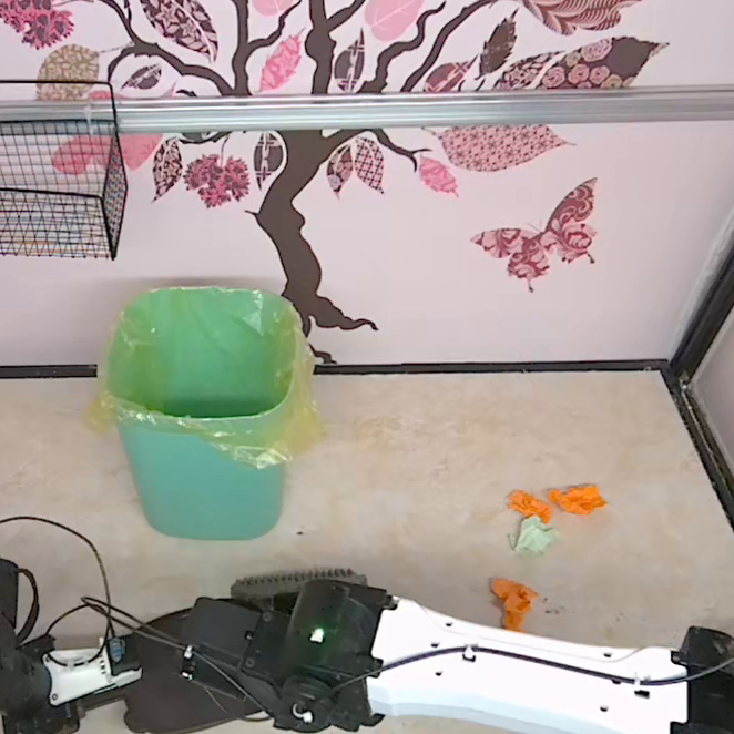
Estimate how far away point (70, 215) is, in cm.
85.8
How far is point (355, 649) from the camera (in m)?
0.505
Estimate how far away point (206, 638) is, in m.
0.561
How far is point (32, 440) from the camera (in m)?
1.154
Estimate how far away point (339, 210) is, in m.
1.080
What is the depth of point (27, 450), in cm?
114.9
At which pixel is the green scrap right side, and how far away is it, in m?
(533, 536), 1.032 m
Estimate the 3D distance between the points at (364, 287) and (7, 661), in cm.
75.1
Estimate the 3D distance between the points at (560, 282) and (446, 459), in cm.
31.9
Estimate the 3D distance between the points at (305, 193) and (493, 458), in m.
0.447
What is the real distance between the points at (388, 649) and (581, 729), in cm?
11.8
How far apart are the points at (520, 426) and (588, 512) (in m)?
0.173
